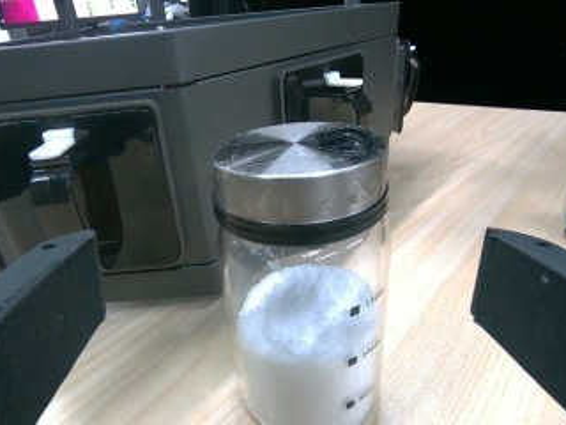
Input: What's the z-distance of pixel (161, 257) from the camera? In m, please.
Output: 0.179 meters
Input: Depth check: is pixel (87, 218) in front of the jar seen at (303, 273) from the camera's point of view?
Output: no
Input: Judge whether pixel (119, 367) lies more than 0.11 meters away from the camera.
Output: yes
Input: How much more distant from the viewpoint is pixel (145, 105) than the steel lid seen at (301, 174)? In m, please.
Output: 0.049 meters
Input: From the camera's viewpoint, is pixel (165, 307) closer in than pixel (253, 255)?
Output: no
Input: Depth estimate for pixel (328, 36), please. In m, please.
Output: 0.210 meters
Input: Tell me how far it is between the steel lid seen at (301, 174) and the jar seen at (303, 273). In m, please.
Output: 0.028 meters
